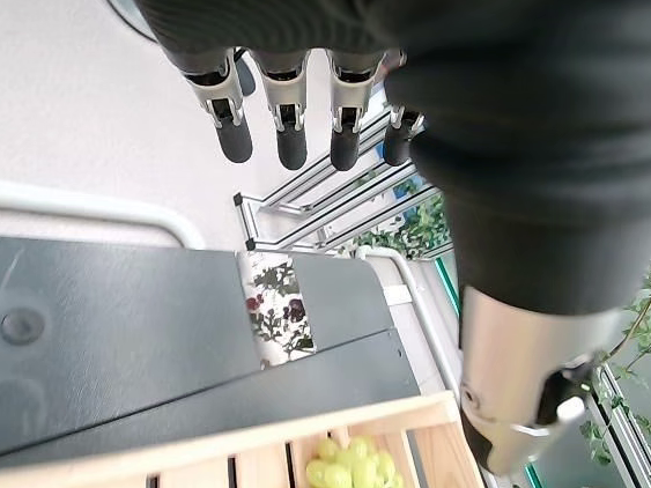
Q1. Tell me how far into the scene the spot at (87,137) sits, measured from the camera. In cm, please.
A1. about 107.8cm

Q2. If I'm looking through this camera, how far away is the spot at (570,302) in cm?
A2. about 6.1cm

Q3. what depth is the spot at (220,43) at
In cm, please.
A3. about 8.1cm

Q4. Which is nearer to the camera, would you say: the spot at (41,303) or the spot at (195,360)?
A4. the spot at (41,303)

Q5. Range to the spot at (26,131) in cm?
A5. about 97.6cm

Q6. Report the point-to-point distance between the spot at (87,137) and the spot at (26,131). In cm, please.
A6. about 13.9cm

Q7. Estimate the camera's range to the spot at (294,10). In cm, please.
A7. about 6.9cm

